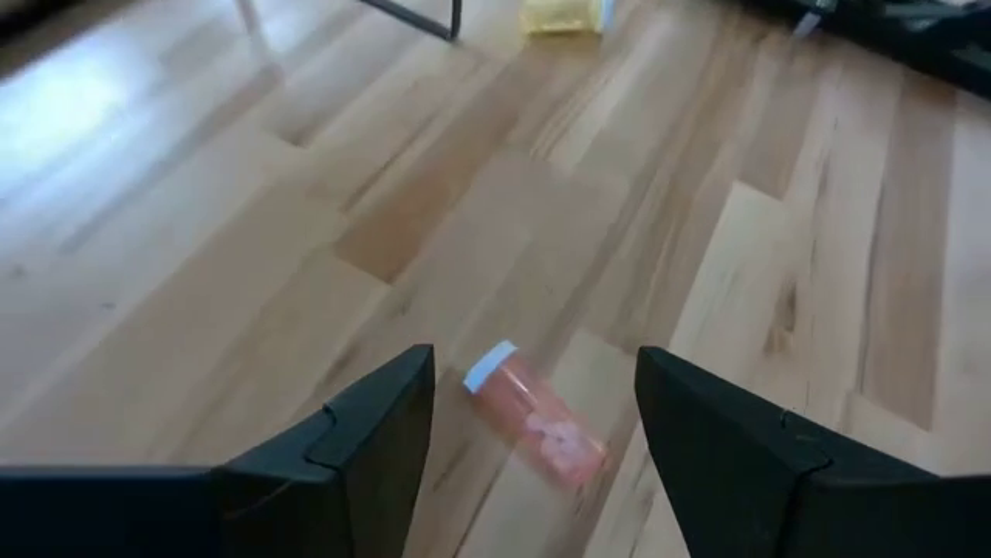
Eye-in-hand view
is it lined up with the pink bottle within 0.03 meters or not Nope
how far in front of the tool tip is the pink bottle, along the approach
Tell me briefly. About 0.091 meters, forward only.
